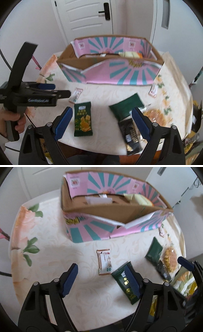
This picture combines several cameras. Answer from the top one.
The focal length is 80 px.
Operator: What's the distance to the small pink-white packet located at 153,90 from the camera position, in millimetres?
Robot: 213 millimetres.
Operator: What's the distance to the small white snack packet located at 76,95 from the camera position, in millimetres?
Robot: 245 millimetres.
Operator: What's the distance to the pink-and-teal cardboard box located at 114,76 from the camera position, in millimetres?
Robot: 225 millimetres.
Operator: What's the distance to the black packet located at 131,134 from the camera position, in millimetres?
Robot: 152 millimetres.
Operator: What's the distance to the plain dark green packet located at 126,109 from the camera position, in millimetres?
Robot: 194 millimetres.
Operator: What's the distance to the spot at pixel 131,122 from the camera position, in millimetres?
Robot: 175 millimetres.
